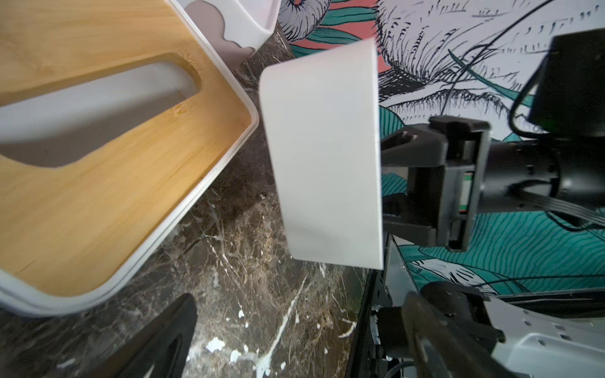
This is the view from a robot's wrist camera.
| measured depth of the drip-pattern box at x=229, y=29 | 8 inches |
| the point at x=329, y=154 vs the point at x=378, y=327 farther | the point at x=378, y=327 |
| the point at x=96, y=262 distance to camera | 3 inches |
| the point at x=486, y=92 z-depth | 16 inches |
